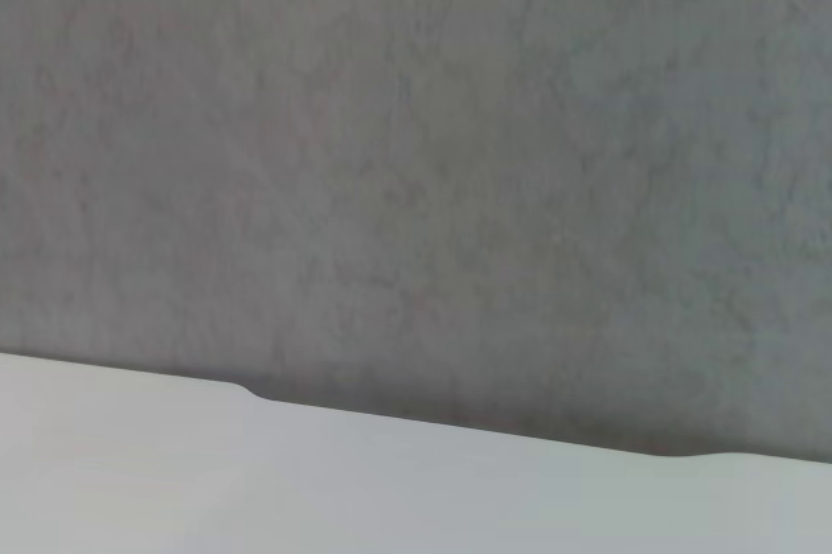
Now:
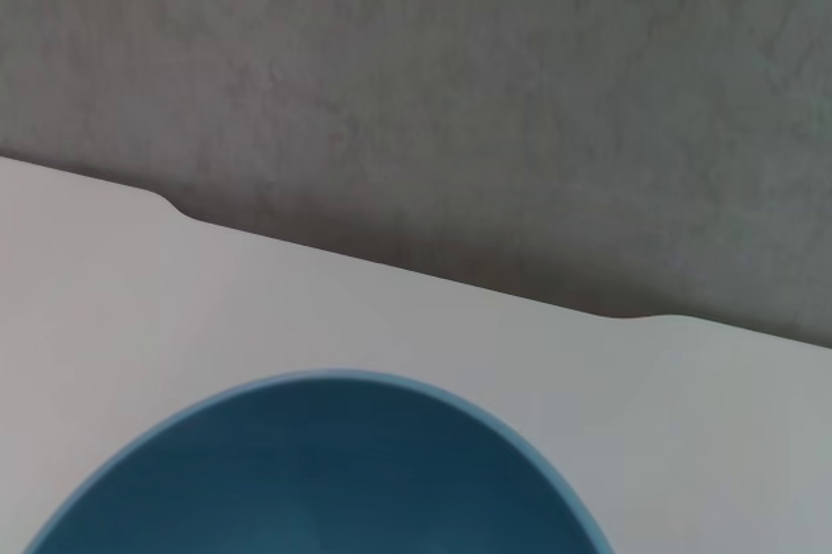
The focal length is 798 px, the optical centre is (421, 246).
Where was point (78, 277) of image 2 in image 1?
[161, 442]
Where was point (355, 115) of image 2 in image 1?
[407, 288]
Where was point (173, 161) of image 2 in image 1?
[253, 354]
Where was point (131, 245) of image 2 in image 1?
[210, 419]
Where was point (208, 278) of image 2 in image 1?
[275, 439]
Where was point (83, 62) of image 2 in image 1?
[182, 273]
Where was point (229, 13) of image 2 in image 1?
[301, 214]
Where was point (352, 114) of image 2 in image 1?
[404, 287]
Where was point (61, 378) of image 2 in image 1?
[136, 511]
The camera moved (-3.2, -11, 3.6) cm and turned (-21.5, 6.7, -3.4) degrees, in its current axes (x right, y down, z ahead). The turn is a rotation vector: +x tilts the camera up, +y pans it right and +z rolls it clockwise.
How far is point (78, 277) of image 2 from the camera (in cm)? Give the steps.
In image 1: (161, 442)
Lens distortion: small
With the camera's turn undone = (161, 442) rotated by (21.5, -6.7, 3.4) degrees = (55, 121)
Shift in y = 121 − 277 = -156 px
Pixels from centre = 121 − 246 = -125 px
Depth = (focal length × move down − pixels from centre × move ahead) ÷ shift = (798 × (-11) − (-125) × 3.6) ÷ (-156) = (-8778 − (-450)) ÷ (-156) = -8328 ÷ (-156) = 53.4 cm
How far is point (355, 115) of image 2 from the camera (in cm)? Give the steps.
In image 1: (407, 288)
Lens distortion: small
With the camera's turn undone = (407, 288) rotated by (21.5, -6.7, 3.4) degrees = (315, -26)
Shift in y = -26 − 115 = -141 px
Pixels from centre = -26 − 246 = -272 px
Depth = (focal length × move down − pixels from centre × move ahead) ÷ shift = (798 × (-11) − (-272) × 3.6) ÷ (-141) = (-8778 − (-979.2)) ÷ (-141) = -7798.8 ÷ (-141) = 55.3 cm
